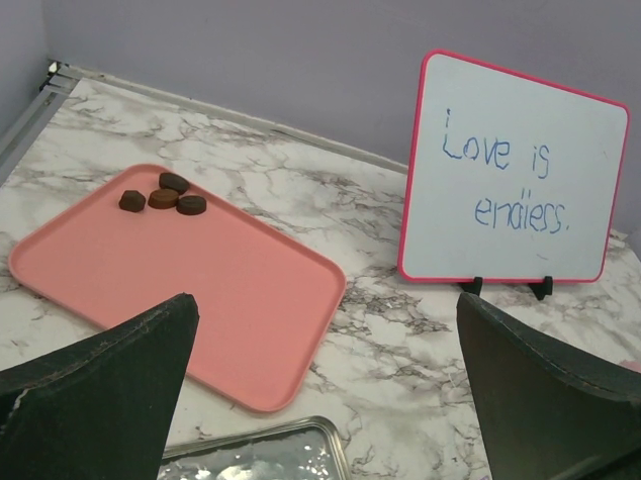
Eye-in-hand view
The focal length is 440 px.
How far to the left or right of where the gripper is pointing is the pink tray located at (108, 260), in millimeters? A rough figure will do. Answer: Left 241 mm
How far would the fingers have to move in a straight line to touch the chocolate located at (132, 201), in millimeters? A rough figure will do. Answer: Approximately 430 mm
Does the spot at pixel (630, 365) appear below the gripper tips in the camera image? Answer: Yes
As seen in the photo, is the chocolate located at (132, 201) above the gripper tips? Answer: Yes
